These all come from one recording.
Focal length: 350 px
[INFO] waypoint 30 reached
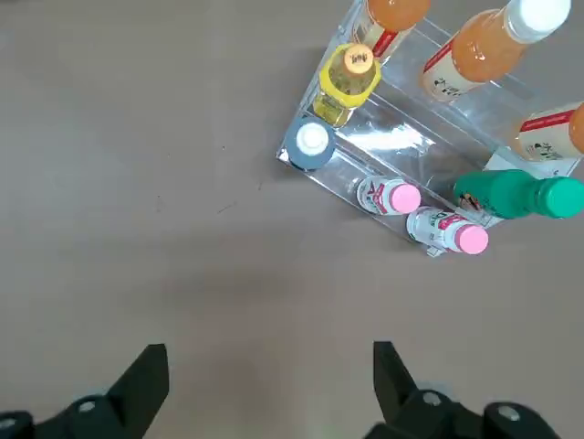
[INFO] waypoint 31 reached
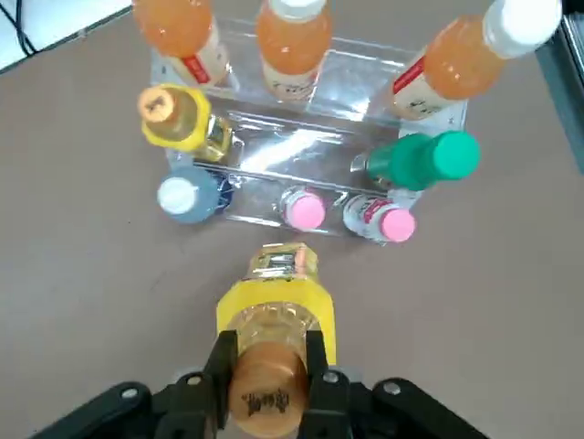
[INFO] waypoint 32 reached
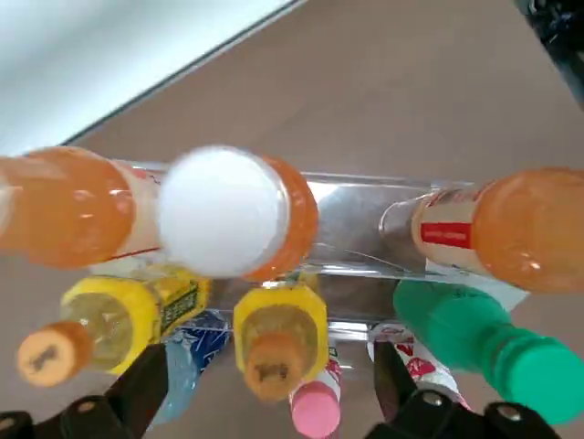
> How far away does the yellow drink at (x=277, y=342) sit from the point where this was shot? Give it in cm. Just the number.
17.4
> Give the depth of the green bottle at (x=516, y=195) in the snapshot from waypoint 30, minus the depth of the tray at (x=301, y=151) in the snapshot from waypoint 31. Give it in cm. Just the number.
-9.0
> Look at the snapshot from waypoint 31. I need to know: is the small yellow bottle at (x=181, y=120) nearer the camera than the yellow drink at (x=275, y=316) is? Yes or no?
No.
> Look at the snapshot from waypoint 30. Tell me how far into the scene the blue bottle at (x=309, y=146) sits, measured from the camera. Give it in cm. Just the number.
43.6
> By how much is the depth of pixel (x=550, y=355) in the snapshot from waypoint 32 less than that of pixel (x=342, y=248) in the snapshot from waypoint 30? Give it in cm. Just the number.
49.1
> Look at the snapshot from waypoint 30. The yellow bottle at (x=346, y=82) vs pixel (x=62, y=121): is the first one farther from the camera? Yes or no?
No.
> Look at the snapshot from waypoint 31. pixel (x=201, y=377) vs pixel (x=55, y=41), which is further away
pixel (x=55, y=41)
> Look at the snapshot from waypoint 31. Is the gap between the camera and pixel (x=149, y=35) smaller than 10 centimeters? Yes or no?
No.
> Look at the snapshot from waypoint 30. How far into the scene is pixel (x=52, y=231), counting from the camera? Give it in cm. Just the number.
67.1
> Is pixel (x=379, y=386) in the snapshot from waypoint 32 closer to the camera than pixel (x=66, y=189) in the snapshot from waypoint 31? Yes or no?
Yes.
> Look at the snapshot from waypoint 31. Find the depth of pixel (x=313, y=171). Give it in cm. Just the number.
52.5
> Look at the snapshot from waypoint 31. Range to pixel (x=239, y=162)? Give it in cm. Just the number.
51.8
